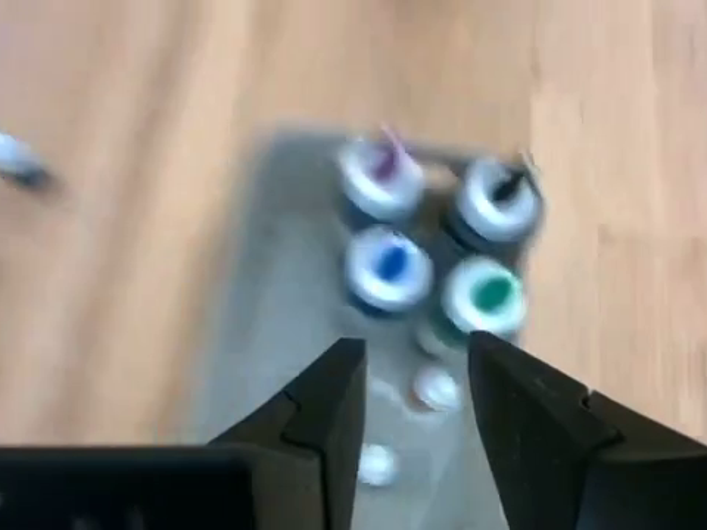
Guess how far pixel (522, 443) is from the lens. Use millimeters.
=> I'd say 76 mm.
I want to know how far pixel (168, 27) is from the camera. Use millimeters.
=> 320 mm, roughly.
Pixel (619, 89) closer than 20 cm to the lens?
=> nope
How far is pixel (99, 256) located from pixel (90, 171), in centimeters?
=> They're about 5.4 cm apart.
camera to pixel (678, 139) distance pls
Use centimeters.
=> Approximately 32.2 cm.
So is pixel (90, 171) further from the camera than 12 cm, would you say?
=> yep
